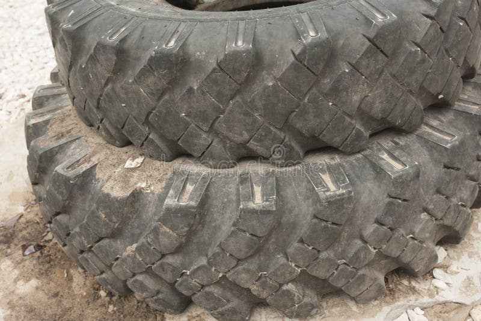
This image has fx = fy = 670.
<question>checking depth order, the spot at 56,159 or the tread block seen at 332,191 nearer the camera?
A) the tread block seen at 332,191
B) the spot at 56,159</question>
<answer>A</answer>
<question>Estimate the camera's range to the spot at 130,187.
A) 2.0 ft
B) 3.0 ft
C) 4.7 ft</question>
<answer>C</answer>
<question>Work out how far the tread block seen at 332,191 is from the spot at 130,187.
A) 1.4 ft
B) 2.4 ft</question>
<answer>A</answer>
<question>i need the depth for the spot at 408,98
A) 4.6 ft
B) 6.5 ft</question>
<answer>A</answer>
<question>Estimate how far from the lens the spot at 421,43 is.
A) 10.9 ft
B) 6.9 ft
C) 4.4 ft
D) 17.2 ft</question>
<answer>C</answer>
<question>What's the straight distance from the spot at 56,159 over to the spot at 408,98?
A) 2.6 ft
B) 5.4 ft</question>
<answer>A</answer>
